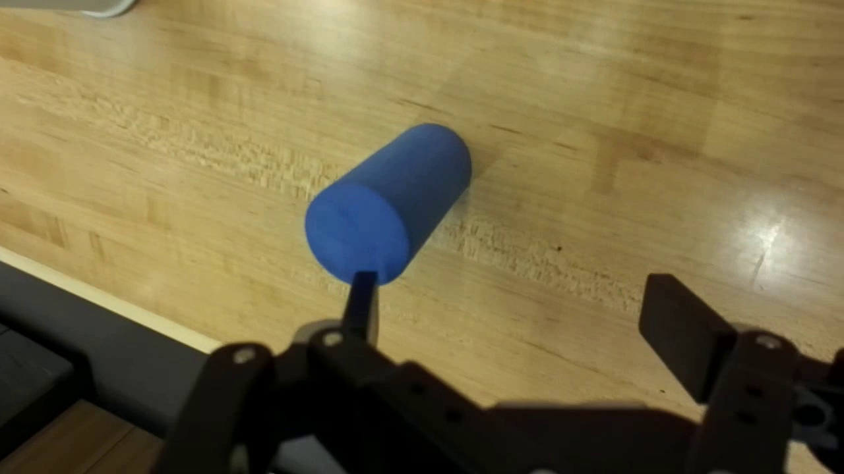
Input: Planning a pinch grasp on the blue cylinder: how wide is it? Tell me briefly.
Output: Looks like 0.033 m.
